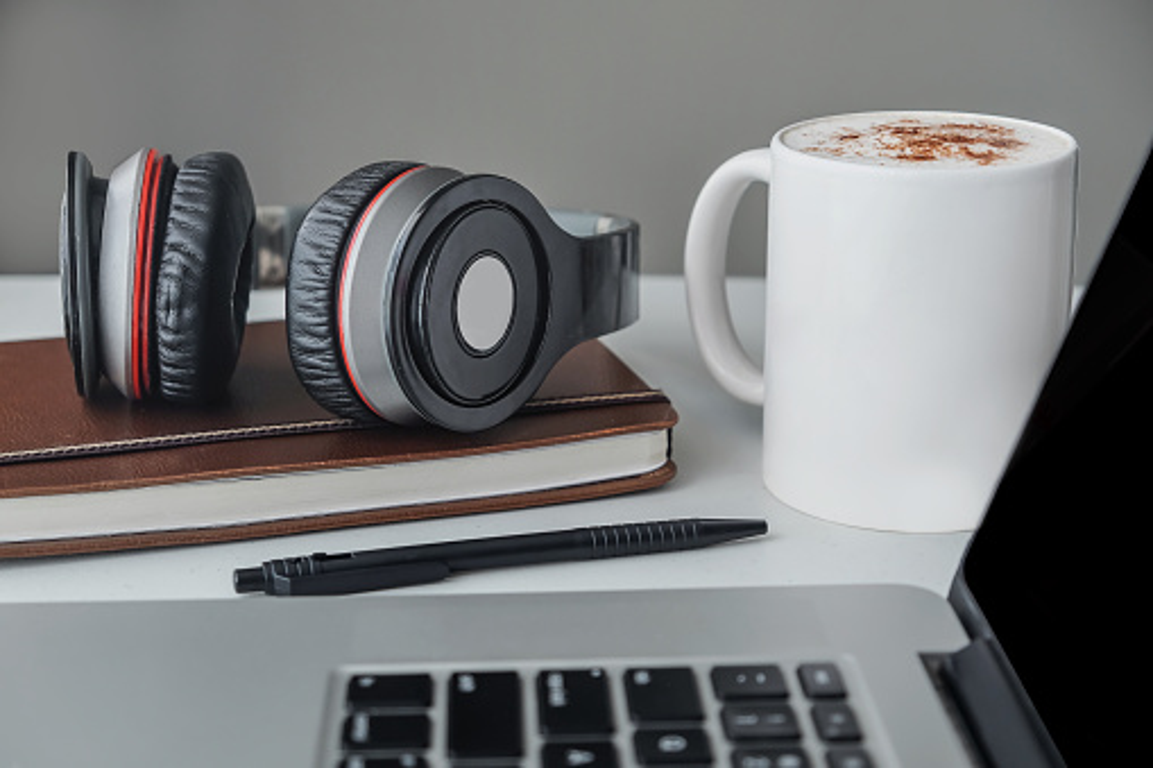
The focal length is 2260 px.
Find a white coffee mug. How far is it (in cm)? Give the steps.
Location: (893, 306)
Opposite edges: (848, 524), (934, 116)
Span in the image = sqrt((934 - 848)**2 + (524 - 116)**2) = 417 px
Actual span ~ 10.8 cm
Distance = focal length * actual span / span in the image = 2260 * 10.8 / 417 = 58.5 cm
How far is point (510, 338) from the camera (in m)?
0.618
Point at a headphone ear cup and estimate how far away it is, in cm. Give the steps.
Location: (325, 288)
Opposite edges: (315, 399), (347, 175)
Span in the image = sqrt((347 - 315)**2 + (399 - 175)**2) = 226 px
Actual span ~ 6.0 cm
Distance = focal length * actual span / span in the image = 2260 * 6.0 / 226 = 60.0 cm
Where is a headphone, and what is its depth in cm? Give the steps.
Location: (349, 286)
Opposite edges: (64, 272), (635, 300)
Span in the image = sqrt((635 - 64)**2 + (300 - 272)**2) = 572 px
Actual span ~ 15.5 cm
Distance = focal length * actual span / span in the image = 2260 * 15.5 / 572 = 61.2 cm
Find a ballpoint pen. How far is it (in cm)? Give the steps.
Location: (483, 556)
Opposite edges: (234, 583), (764, 524)
Span in the image = sqrt((764 - 234)**2 + (583 - 524)**2) = 533 px
Actual span ~ 13.7 cm
Distance = focal length * actual span / span in the image = 2260 * 13.7 / 533 = 58.1 cm
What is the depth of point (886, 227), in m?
0.573
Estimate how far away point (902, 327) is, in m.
0.580
